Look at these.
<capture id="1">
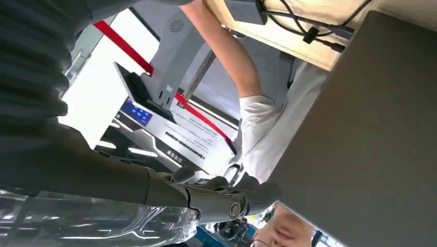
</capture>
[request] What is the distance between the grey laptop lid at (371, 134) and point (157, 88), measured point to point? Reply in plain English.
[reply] Best guess: 1.268 m.
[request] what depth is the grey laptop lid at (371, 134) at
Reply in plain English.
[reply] Maybe 0.192 m.
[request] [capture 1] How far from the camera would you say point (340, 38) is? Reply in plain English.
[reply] I'd estimate 0.351 m.
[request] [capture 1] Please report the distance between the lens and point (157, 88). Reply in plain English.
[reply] That's 1.335 m.
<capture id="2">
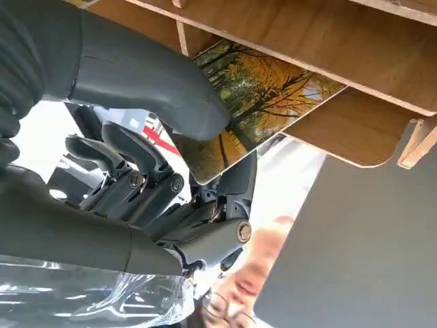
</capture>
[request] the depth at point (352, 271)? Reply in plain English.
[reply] Looks like 0.221 m.
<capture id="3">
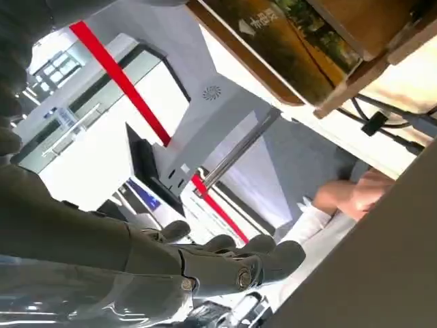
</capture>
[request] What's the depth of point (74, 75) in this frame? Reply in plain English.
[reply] The depth is 3.689 m.
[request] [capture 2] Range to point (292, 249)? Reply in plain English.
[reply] It's roughly 0.229 m from the lens.
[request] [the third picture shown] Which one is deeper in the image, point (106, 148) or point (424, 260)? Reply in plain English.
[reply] Point (106, 148), it's more distant.
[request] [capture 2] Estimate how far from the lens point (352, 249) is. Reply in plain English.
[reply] Roughly 0.227 m from the viewpoint.
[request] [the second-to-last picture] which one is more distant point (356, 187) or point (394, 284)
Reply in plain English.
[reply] That's point (356, 187).
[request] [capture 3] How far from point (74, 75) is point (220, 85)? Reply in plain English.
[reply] About 2.942 m apart.
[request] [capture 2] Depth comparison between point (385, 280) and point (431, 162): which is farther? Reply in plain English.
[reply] Point (431, 162) is farther.
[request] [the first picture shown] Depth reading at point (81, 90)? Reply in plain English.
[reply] Roughly 3.028 m.
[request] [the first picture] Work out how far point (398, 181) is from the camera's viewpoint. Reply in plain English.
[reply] Depth: 0.173 m.
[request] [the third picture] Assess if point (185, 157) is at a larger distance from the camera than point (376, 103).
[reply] yep
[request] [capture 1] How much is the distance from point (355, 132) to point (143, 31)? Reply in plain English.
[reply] Around 3.849 m, point to point.
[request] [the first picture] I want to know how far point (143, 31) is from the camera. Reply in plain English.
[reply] Somewhere near 3.495 m.
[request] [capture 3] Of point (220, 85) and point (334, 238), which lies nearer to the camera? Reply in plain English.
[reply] Point (334, 238) is the nearer one.
